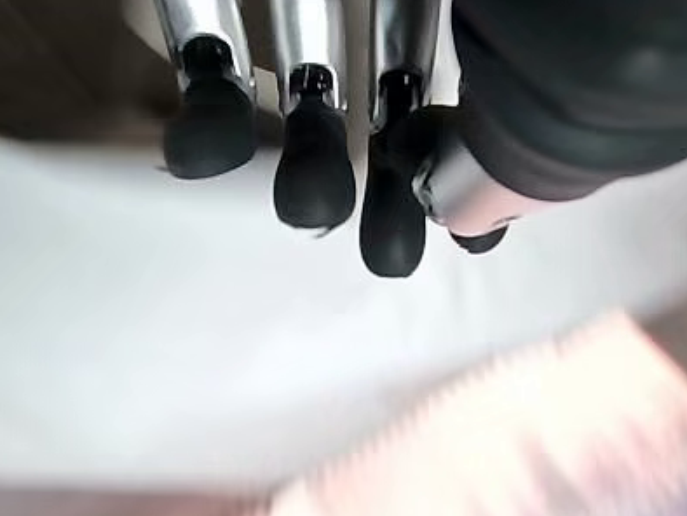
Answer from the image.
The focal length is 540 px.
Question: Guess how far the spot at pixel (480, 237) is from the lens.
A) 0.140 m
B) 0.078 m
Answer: A

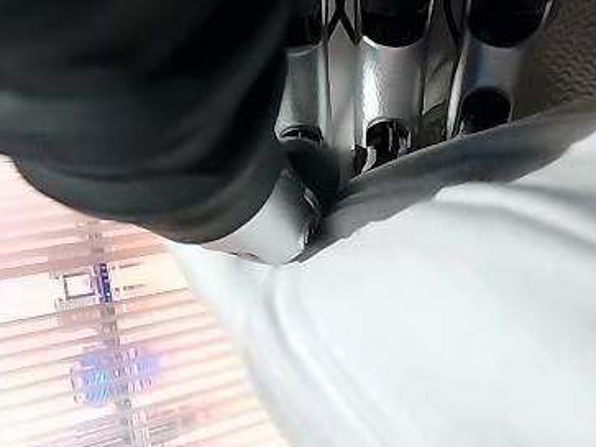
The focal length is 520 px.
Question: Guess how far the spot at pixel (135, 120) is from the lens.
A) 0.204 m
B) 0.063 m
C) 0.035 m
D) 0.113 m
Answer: B

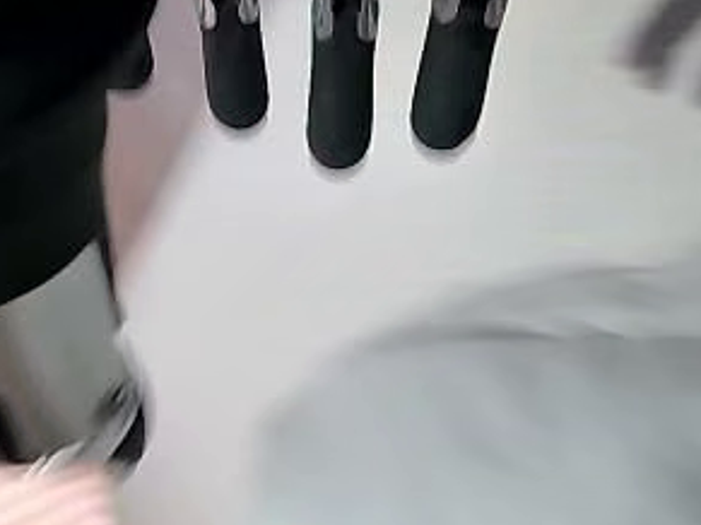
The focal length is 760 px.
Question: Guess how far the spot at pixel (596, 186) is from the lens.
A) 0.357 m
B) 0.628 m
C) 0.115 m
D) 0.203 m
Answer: A

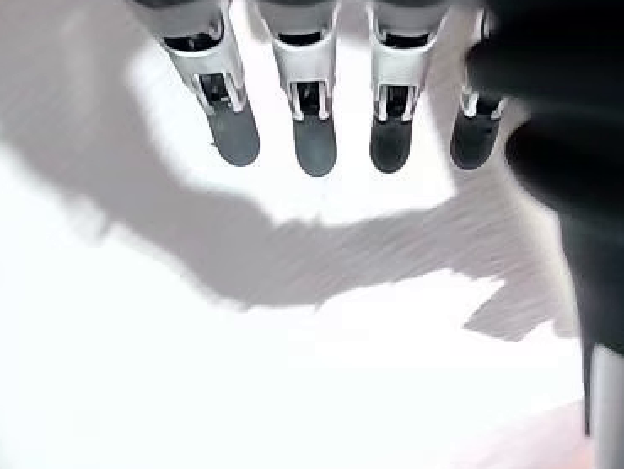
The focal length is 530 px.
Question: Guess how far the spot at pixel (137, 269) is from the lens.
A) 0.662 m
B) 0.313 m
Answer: B

